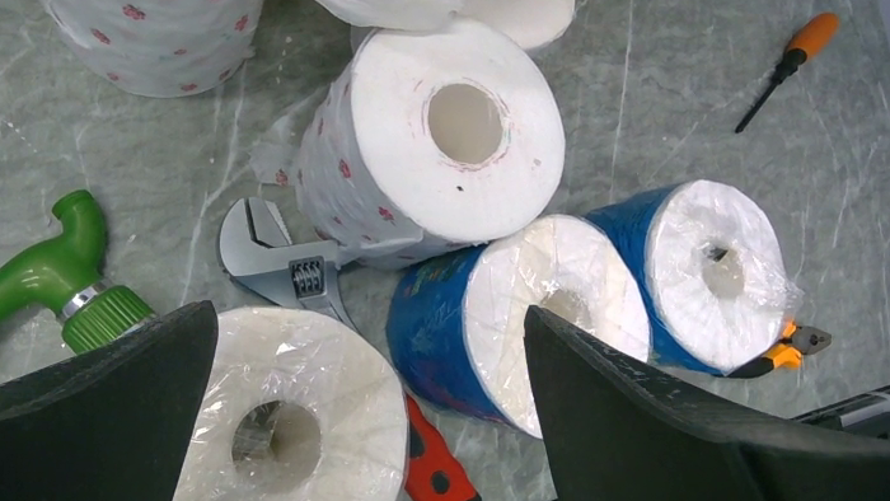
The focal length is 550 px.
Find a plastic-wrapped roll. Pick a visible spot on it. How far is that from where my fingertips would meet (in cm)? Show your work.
Where the fingertips would meet: at (367, 316), depth ≈ 14.9 cm
Plastic-wrapped roll: at (689, 232), depth ≈ 30.9 cm
Forward = object depth - fingertip depth = 30.9 - 14.9 = 16.0 cm
Right of the fingertips ≈ 17.6 cm
Down from the fingertips ≈ -2.8 cm
Straight-line distance = √(forward² + right² + down²) = √(16.0² + 17.6² + (-2.8)²) = 23.9 cm
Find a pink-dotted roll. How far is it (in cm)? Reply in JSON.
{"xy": [154, 5], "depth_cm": 22.9}
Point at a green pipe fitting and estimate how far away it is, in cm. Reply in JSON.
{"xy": [48, 274], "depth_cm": 25.6}
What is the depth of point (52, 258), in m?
0.26
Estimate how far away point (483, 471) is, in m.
0.35
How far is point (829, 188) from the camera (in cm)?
53.9
